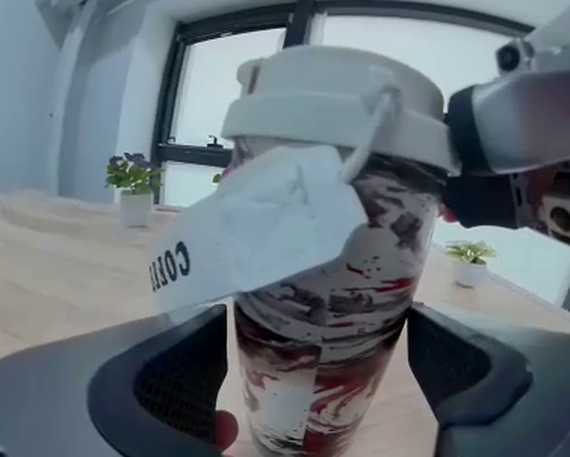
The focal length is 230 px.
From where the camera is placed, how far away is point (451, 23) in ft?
2.117

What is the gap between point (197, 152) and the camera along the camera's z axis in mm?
1292

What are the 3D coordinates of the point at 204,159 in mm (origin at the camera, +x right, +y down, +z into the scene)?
(-477, -393, 1283)

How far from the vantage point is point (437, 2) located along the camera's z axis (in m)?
0.598

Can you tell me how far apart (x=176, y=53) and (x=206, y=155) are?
2.497ft

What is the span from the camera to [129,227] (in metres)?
0.437

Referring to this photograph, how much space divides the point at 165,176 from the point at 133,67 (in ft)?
2.352

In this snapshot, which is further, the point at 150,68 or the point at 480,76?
the point at 150,68

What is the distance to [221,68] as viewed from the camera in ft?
3.785

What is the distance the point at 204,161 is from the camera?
4.216 ft

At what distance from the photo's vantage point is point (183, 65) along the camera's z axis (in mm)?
1245

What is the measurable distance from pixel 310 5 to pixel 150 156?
1.317 meters

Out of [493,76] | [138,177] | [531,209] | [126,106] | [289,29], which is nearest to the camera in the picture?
[531,209]

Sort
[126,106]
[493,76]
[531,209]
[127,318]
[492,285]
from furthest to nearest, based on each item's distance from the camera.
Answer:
[126,106] > [493,76] > [492,285] > [127,318] > [531,209]

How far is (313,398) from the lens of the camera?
69mm

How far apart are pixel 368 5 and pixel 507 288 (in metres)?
1.283

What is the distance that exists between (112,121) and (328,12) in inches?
54.44

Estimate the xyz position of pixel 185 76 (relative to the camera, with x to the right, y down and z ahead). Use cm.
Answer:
(-69.0, -97.2, 127.0)

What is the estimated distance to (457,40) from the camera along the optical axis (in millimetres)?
662

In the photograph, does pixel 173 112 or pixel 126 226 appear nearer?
pixel 126 226

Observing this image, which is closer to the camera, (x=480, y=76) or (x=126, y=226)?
(x=126, y=226)

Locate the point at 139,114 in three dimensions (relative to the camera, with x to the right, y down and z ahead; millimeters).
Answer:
(-919, -670, 1208)

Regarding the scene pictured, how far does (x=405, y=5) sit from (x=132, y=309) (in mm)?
1415
